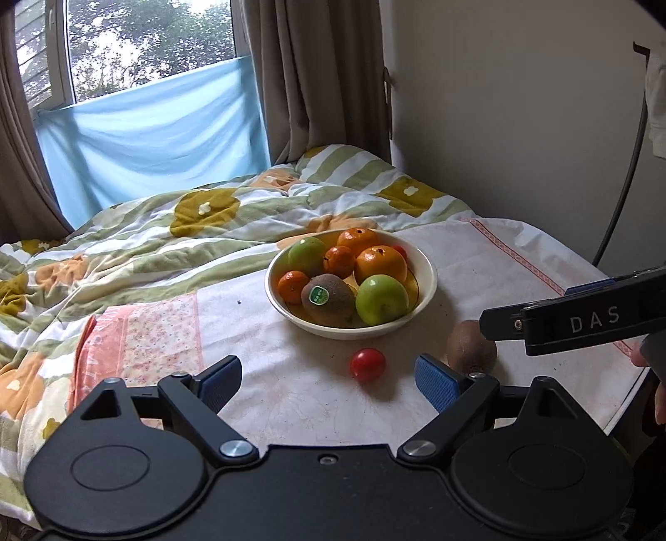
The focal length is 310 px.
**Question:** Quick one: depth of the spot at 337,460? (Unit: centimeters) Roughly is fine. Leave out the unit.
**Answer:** 6

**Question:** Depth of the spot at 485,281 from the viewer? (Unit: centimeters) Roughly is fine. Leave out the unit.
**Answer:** 38

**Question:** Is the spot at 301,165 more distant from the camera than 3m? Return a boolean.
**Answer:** False

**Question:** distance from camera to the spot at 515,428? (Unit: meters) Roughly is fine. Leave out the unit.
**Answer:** 0.06

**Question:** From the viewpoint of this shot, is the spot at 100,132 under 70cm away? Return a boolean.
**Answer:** False

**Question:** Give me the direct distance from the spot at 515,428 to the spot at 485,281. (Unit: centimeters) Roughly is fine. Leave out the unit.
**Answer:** 36

